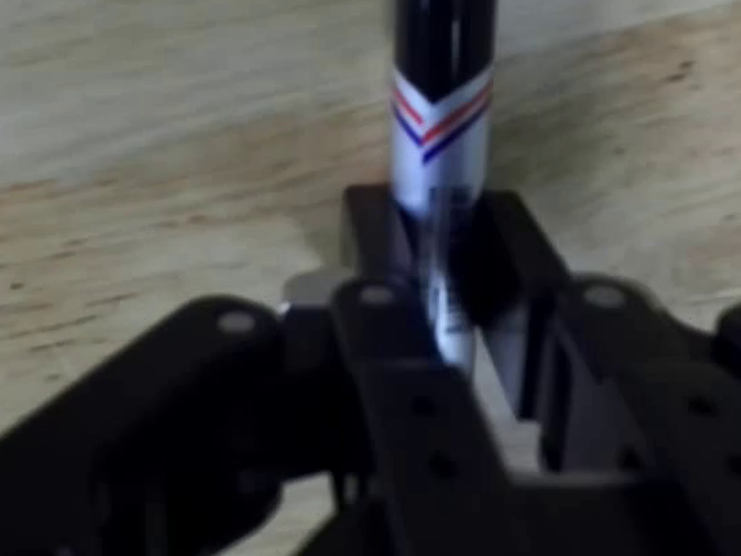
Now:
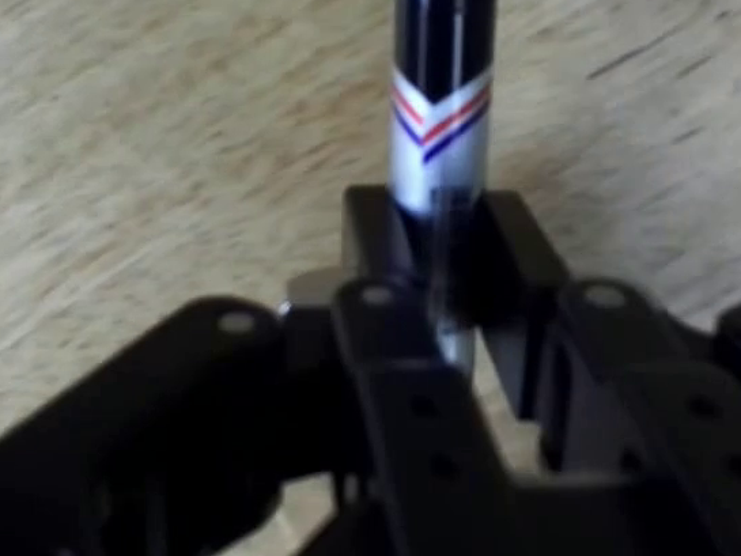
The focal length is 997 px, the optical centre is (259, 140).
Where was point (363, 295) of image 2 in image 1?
on the gripper
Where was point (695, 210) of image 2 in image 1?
out of view
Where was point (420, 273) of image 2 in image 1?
moved
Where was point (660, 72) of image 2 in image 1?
out of view
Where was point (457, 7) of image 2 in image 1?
moved
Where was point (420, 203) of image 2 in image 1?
moved
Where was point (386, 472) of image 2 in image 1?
on the gripper
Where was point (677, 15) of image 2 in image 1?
out of view
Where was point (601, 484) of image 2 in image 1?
on the gripper
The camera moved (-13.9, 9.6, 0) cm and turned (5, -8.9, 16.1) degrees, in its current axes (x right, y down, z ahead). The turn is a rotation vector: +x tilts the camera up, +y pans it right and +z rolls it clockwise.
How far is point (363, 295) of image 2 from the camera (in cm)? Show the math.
Match in image 1: it moves with the camera, so can't triangulate
Depth by eye ≈ 12.8 cm
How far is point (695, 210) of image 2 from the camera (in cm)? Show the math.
Match in image 1: out of view, so can't triangulate
Depth by eye ≈ 19.0 cm
